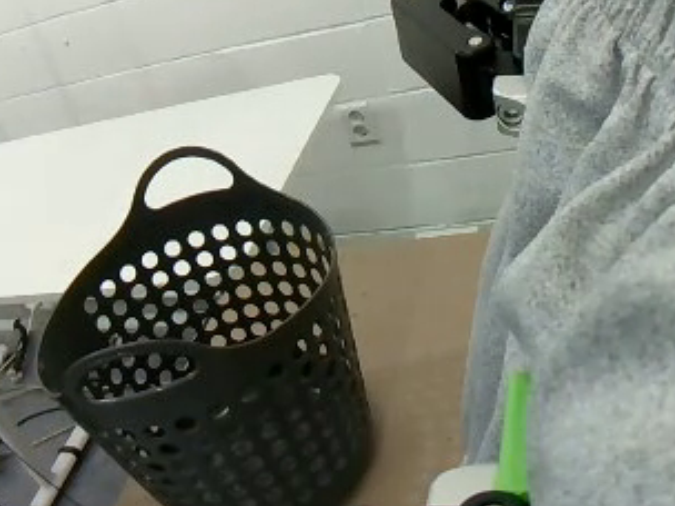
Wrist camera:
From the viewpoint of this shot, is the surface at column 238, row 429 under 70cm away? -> yes
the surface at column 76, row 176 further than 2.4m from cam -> no
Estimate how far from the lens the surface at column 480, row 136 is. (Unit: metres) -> 1.879m.
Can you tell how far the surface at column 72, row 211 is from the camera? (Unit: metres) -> It's about 1.240m away.
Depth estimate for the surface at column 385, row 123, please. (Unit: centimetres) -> Estimated at 191.2cm.
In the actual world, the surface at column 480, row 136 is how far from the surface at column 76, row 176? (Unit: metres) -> About 0.967m apart.
